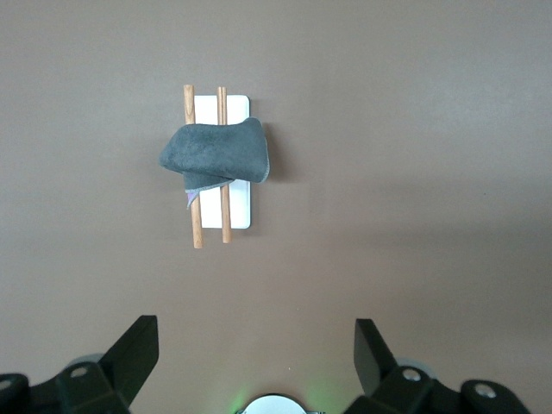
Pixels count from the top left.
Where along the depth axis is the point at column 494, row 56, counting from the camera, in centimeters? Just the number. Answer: 54.9
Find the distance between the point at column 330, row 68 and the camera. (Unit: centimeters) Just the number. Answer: 57.2
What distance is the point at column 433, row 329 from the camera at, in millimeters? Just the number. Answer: 650
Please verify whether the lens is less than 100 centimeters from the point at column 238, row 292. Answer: Yes
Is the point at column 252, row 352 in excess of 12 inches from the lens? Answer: Yes
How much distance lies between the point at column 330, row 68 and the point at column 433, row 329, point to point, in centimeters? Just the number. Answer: 52.9
